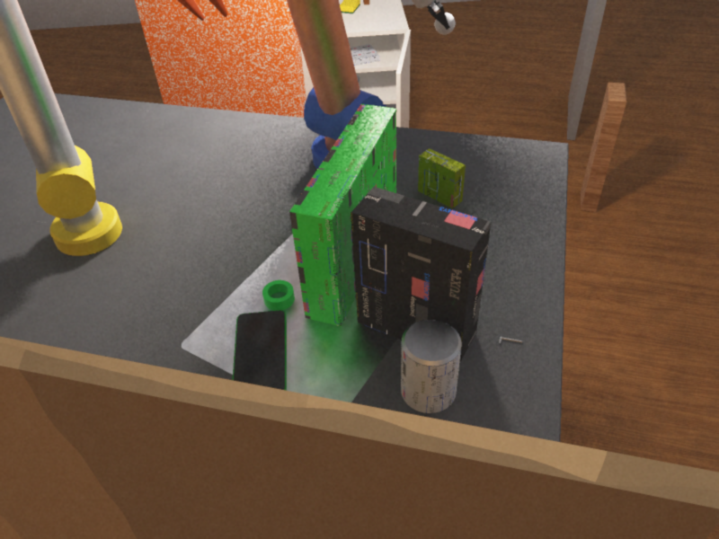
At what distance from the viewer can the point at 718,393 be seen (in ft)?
6.351

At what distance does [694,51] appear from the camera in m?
3.537

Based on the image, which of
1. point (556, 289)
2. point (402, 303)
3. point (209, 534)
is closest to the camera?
point (209, 534)

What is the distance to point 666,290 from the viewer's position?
2.251 metres

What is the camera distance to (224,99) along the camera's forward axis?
2.223 metres

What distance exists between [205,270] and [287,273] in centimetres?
13.8

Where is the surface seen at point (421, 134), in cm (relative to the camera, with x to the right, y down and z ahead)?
(13.0, -28.2, 132.6)

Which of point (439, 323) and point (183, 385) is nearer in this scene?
point (183, 385)

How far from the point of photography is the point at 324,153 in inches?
48.34

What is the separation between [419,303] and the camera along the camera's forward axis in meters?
0.857

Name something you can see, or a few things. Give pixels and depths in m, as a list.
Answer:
- can [430, 366]: 0.765 m

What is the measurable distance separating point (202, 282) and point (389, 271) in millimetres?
350

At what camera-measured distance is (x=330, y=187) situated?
859 mm

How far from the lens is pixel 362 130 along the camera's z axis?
95.7 centimetres

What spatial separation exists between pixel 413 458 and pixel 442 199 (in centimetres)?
85.1

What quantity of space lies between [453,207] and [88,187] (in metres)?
0.615

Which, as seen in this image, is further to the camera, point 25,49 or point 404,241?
point 25,49

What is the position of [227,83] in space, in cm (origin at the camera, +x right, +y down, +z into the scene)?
(-44.9, -63.6, 217.4)
